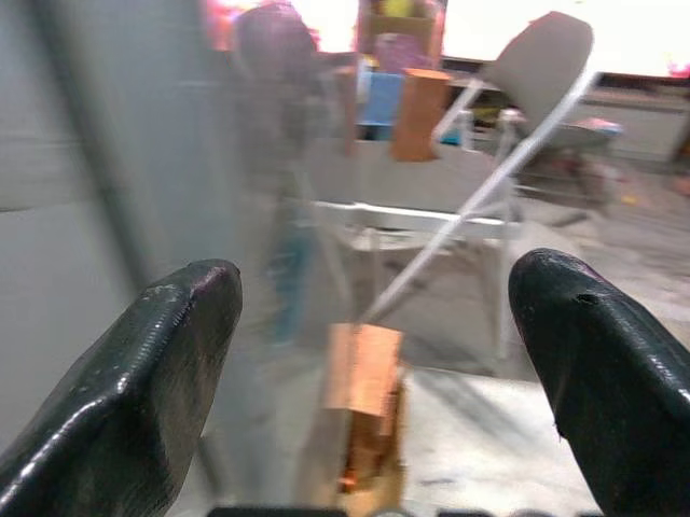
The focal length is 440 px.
what depth is the spot at (x=525, y=277) at
0.092 m
From this vantage point, how far off is the spot at (x=170, y=486)?
0.071 m
Tell me the distance from the viewpoint to the spot at (x=183, y=392).
0.070 m
